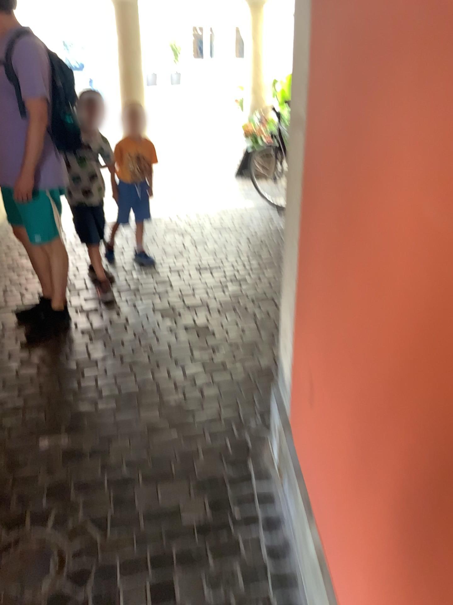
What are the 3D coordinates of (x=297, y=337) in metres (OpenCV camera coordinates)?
(0.21, 0.12, 1.48)

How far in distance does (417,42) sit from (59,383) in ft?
7.35

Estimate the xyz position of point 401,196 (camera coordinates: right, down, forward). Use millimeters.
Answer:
(250, -142, 721)

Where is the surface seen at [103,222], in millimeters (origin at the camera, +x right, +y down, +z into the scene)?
(-811, -491, 3377)

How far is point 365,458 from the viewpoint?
0.93 meters

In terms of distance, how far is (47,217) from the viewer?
8.50ft

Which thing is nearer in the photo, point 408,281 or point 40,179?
point 408,281

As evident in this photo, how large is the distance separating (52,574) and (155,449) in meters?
0.60

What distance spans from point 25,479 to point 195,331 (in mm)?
1312

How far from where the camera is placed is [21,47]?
221 centimetres

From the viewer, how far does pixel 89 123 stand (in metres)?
3.12

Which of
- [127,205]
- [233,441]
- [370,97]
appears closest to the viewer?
[370,97]

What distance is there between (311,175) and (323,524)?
88 cm

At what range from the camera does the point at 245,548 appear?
163 centimetres

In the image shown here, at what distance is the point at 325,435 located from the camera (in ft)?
4.00

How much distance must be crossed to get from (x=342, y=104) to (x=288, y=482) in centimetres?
110

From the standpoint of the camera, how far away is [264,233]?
15.3ft

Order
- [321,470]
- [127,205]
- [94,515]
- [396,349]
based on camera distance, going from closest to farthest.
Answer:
[396,349] < [321,470] < [94,515] < [127,205]

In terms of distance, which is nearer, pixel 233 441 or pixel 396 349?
pixel 396 349

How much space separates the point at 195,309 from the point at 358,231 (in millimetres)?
2375

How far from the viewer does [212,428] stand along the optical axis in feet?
7.11

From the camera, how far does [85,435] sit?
2111 millimetres

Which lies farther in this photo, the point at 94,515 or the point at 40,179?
the point at 40,179
